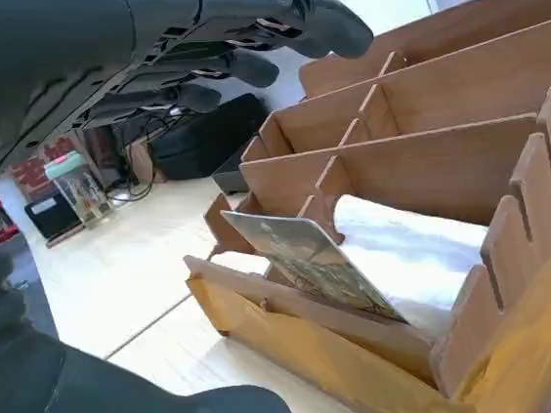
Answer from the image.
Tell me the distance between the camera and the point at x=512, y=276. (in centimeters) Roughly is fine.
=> 13 centimeters.
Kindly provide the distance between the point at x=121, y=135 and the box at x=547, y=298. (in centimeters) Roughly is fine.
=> 134 centimeters.
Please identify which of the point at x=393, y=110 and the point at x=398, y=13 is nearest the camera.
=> The point at x=393, y=110.
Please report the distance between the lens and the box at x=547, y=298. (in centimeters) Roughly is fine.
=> 15 centimeters.
